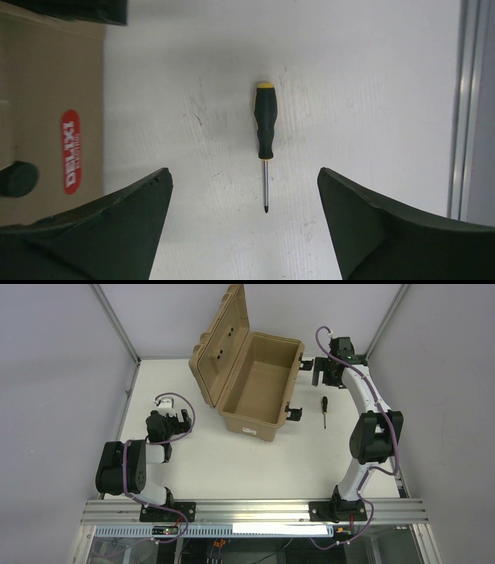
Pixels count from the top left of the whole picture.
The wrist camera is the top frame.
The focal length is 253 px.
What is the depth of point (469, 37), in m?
0.272
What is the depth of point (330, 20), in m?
0.260
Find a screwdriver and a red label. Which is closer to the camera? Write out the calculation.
Screwdriver: pixel (264, 122), depth ~ 26.6 cm
Red label: pixel (70, 150), depth ~ 21.9 cm
Comparison: 21.9 < 26.6
Answer: red label
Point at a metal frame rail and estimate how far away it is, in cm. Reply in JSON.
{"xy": [467, 105], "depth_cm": 29.5}
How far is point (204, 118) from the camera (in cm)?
28.4
